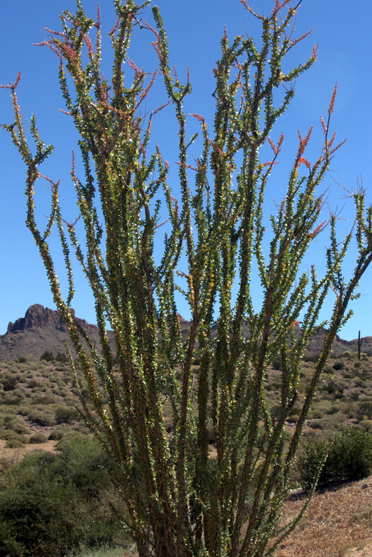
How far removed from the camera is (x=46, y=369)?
40744mm

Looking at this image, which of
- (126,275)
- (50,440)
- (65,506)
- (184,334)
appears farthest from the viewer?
(50,440)

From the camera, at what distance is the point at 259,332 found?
4556mm

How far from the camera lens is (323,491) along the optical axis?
13.7 meters

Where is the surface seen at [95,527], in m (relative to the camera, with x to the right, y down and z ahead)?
(-1.68, 4.64, 11.77)

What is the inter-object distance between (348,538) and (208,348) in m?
7.04

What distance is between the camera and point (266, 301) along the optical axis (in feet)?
14.3

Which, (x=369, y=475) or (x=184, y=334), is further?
(x=369, y=475)

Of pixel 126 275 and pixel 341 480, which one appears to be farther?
pixel 341 480

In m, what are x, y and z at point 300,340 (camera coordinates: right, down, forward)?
(0.88, 0.47, 4.83)

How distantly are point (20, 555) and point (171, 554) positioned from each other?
26.5 ft

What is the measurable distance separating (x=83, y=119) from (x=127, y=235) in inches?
40.0

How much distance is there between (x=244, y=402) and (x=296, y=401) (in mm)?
523

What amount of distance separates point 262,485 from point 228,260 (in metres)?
1.67

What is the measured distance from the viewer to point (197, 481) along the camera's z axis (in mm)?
4708

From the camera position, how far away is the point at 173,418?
4.42 metres

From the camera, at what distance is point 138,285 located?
4.29m

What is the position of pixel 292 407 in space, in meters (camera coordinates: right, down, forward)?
(0.79, 0.95, 4.66)

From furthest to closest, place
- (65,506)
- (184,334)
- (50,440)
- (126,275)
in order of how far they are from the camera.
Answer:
(50,440) → (65,506) → (184,334) → (126,275)

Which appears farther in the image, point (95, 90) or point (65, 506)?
point (65, 506)

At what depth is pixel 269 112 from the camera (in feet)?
13.3

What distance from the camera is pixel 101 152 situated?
459 cm

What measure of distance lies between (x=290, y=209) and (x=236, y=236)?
49 centimetres
